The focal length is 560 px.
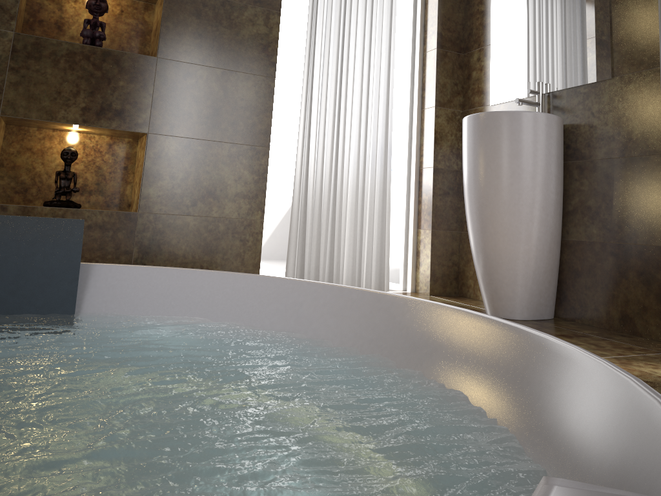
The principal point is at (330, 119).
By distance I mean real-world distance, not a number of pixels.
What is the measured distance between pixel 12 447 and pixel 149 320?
82cm

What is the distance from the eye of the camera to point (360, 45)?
3.05 meters

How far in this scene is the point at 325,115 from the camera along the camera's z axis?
2.88 m

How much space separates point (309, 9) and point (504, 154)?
4.08ft

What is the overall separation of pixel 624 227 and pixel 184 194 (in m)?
1.91

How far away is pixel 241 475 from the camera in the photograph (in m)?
0.64

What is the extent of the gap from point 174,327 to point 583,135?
1991mm

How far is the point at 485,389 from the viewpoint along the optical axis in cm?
95

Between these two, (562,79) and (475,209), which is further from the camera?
(562,79)

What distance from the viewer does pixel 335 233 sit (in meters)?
2.83

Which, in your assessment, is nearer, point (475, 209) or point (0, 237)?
point (0, 237)

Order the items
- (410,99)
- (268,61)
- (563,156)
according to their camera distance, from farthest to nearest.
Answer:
(410,99) → (268,61) → (563,156)

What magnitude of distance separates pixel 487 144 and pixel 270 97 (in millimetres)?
1085

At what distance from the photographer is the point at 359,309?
4.48ft

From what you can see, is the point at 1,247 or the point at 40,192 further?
the point at 40,192

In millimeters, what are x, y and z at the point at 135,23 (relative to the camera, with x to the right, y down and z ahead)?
(-1000, -492, 2856)

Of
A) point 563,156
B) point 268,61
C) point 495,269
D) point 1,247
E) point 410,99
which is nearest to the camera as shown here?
point 1,247

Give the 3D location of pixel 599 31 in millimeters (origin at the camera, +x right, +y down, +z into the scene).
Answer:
(1227, -403, 2546)

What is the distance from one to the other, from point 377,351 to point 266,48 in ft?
6.17

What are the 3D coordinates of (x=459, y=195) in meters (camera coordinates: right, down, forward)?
(0.75, 0.44, 3.27)

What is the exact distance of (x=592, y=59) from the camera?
2.56 m

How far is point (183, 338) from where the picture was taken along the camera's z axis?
1264 millimetres

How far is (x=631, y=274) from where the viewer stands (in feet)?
7.41
